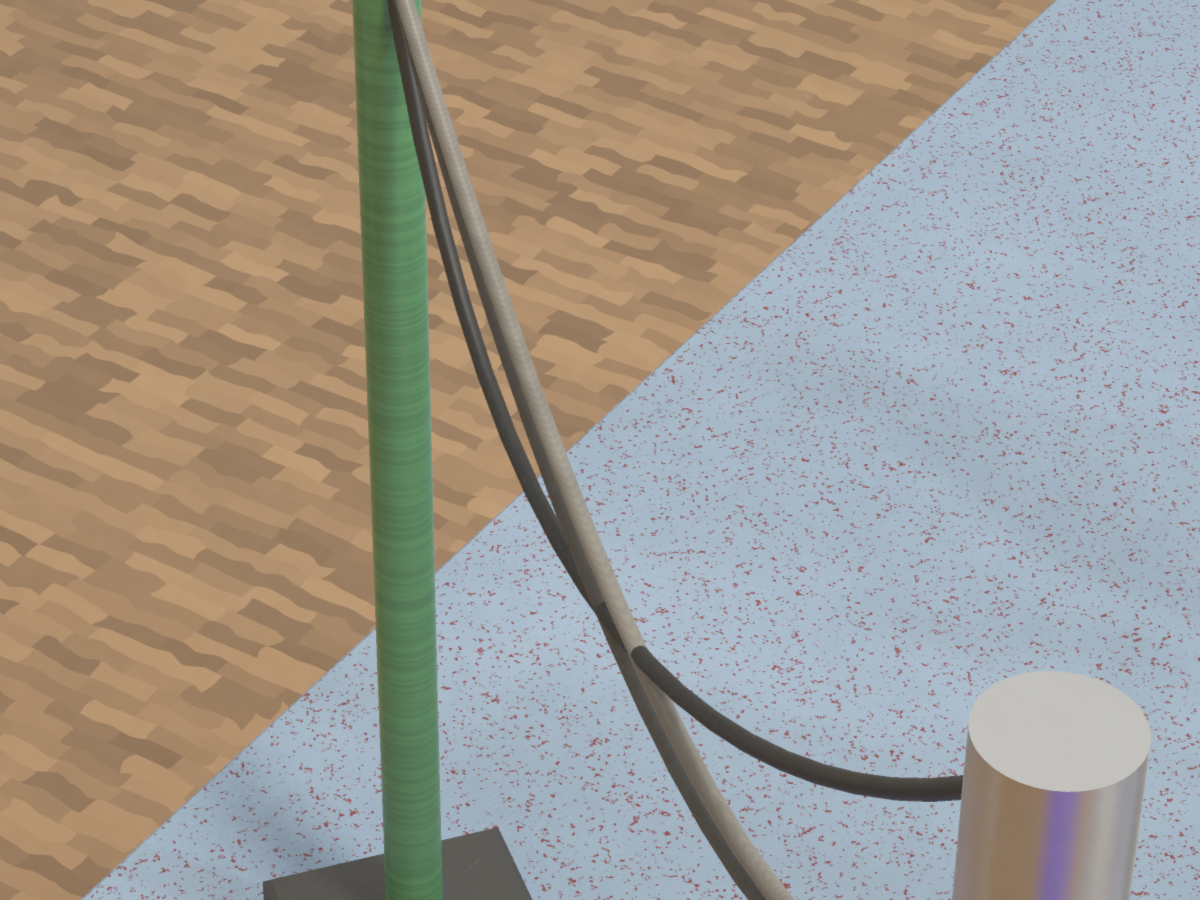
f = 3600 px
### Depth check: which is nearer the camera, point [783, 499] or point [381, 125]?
point [381, 125]

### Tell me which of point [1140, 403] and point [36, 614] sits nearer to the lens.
point [1140, 403]

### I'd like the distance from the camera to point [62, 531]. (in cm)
262.2

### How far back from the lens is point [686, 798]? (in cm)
68.2

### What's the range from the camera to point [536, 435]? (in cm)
74.1

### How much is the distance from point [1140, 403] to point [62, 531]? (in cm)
154.9

